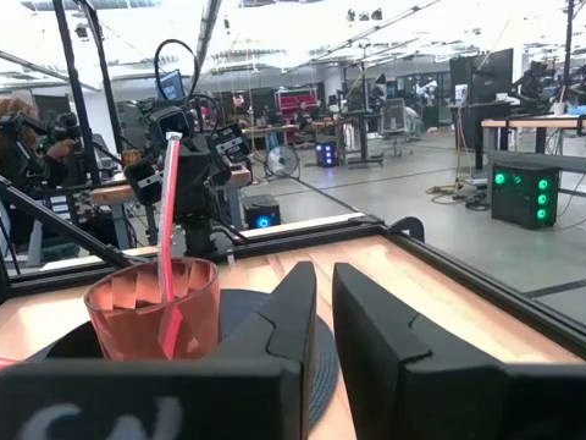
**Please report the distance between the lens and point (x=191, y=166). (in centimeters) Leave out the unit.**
55.7

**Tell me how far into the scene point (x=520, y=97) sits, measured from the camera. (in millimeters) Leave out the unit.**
3349

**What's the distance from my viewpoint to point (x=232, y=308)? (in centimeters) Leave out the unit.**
58.9

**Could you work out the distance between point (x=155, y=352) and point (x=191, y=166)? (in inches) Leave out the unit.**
14.0

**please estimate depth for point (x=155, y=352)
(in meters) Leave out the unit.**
0.244

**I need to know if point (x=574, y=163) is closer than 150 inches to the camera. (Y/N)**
Y.

